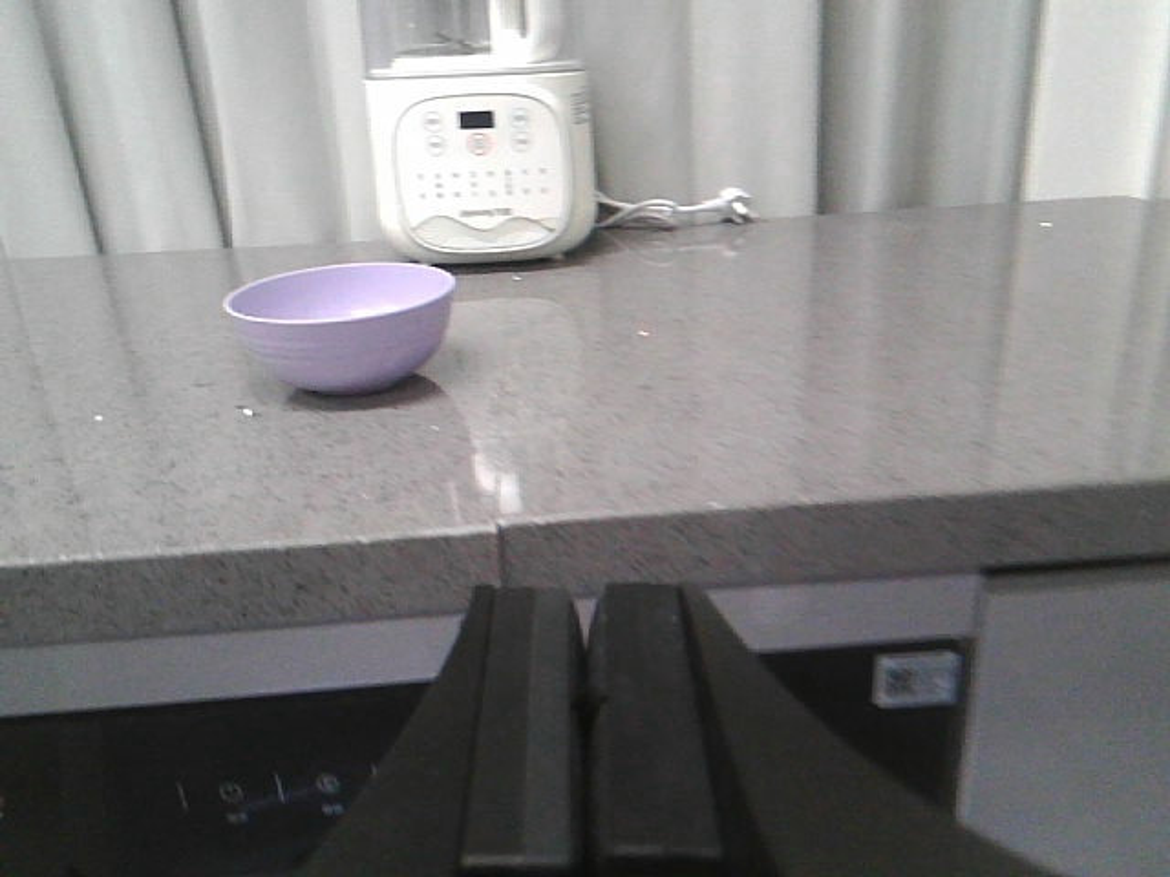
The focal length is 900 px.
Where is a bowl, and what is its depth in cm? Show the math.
Position in the image: (355, 327)
Opposite edges: (236, 327), (445, 327)
Apparent size = 445 - 236 = 209 px
Actual size ≈ 11.5 cm
Distance from the camera = focal length × actual size / apparent size = 900 × 11.5 / 209 = 49.5 cm
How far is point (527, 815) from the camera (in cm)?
7.4
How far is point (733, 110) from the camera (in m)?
0.970
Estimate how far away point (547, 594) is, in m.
0.111
